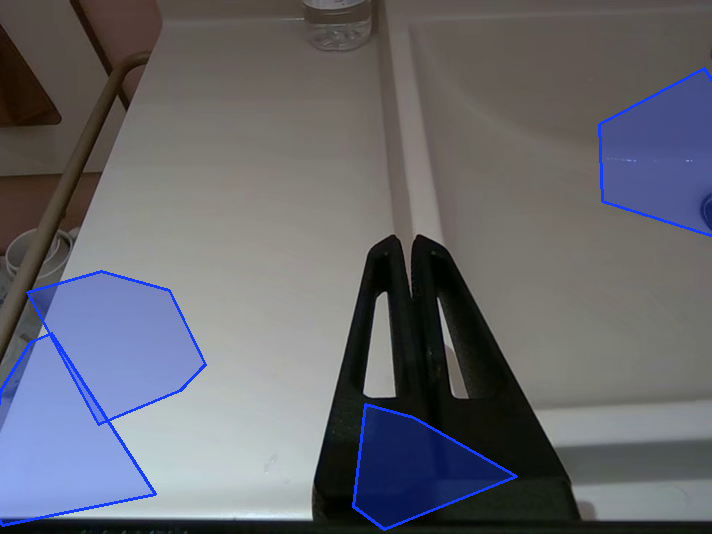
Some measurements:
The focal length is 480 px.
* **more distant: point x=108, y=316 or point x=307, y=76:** Point x=307, y=76.
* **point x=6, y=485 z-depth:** 25.2 cm.
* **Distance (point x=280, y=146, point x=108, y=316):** 19.3 cm.
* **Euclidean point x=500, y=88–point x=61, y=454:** 43.2 cm.
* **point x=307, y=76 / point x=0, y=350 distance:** 34.5 cm.
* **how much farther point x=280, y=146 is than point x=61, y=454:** 15.4 cm.
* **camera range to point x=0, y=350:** 31.8 cm.
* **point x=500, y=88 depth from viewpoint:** 44.0 cm.
